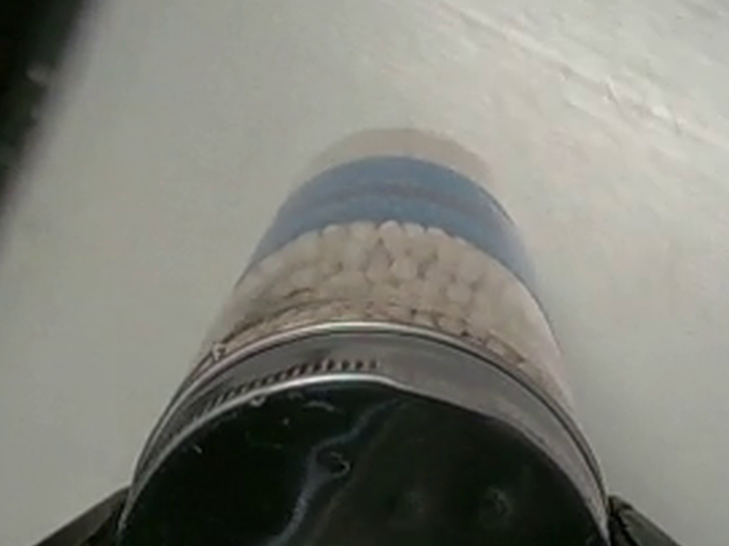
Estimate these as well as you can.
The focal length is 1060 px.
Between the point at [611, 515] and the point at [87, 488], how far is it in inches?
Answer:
approximately 11.3 inches
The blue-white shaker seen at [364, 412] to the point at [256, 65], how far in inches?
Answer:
approximately 10.7 inches
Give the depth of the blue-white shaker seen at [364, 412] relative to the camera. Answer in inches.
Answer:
approximately 4.4 inches
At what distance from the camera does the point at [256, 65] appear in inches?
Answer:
approximately 14.5 inches
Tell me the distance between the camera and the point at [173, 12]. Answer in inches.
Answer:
approximately 14.7 inches
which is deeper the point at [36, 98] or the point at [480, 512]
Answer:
the point at [36, 98]
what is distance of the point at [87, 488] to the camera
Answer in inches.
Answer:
approximately 15.0 inches
